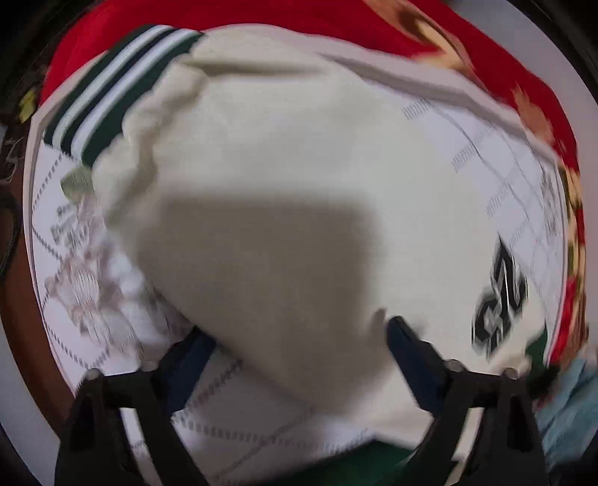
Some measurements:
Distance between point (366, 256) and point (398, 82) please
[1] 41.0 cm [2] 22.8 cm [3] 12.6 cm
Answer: 3
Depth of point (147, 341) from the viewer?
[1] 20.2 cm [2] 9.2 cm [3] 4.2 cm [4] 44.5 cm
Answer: 2
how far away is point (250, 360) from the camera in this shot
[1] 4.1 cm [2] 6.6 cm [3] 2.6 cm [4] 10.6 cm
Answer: 4
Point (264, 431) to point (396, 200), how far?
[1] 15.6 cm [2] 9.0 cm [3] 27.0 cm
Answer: 1
